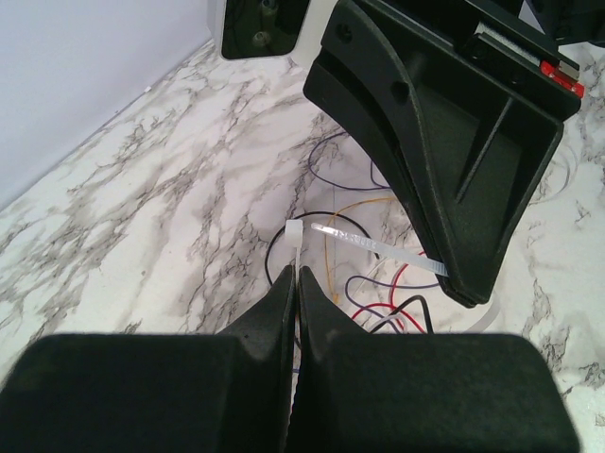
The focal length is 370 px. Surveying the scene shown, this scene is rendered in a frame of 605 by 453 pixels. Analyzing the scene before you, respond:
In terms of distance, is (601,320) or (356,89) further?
(601,320)

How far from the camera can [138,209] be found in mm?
447

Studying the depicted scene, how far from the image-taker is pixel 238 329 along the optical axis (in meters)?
0.084

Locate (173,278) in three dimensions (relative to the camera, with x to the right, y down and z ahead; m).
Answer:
(-0.129, 0.051, 0.370)

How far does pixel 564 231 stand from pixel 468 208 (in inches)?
9.69

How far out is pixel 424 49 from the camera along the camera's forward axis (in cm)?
14.0

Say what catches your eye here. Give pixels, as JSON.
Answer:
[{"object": "white plastic zip tie", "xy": [369, 243]}]

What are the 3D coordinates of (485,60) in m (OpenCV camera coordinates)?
(0.069, -0.063, 0.138)

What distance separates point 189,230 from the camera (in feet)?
1.335

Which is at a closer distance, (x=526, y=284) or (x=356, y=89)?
(x=356, y=89)

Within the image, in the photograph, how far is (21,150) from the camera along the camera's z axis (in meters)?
0.538

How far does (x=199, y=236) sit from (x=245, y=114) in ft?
0.710

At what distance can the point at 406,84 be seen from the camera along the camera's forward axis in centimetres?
13.5

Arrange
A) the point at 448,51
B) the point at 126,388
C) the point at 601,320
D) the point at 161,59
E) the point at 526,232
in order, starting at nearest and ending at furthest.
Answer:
the point at 126,388 → the point at 448,51 → the point at 601,320 → the point at 526,232 → the point at 161,59

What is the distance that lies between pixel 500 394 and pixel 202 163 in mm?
479

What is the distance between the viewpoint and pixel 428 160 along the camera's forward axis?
0.134m

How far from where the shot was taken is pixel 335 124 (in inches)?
18.63

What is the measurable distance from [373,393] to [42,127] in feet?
2.229
